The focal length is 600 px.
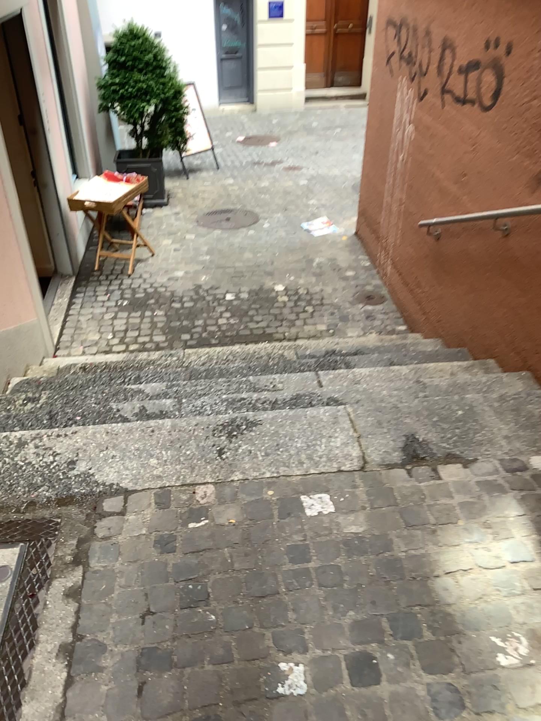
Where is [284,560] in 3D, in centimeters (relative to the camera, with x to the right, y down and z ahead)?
(5, 65, 188)

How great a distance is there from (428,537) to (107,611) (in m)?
1.02

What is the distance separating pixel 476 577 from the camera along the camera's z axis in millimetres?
1813

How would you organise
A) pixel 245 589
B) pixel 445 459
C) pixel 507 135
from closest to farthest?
1. pixel 245 589
2. pixel 445 459
3. pixel 507 135

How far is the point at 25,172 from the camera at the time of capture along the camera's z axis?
13.9ft

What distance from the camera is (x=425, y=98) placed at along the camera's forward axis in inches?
161

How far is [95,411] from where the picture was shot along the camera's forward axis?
289 centimetres

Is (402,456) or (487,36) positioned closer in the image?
(402,456)

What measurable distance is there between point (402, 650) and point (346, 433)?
3.05 feet

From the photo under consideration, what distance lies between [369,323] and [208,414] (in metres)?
2.47

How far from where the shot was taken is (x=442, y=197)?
13.0 ft

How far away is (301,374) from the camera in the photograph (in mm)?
3322

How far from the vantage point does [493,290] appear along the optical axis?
3.33 metres

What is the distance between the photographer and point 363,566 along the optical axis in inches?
73.1

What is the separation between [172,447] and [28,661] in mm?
913

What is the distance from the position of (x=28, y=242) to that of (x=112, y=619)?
3.29m

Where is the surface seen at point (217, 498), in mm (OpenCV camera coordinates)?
(-186, 517, 2123)

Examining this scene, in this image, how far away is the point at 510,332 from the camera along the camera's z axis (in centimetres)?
319

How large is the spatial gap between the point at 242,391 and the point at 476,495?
50.1 inches

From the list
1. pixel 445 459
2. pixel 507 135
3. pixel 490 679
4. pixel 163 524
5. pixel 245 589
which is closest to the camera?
pixel 490 679

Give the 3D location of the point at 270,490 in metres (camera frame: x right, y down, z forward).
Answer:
(0.00, 0.50, 2.16)

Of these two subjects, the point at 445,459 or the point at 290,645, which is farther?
the point at 445,459

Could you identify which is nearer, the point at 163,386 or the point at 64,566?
the point at 64,566
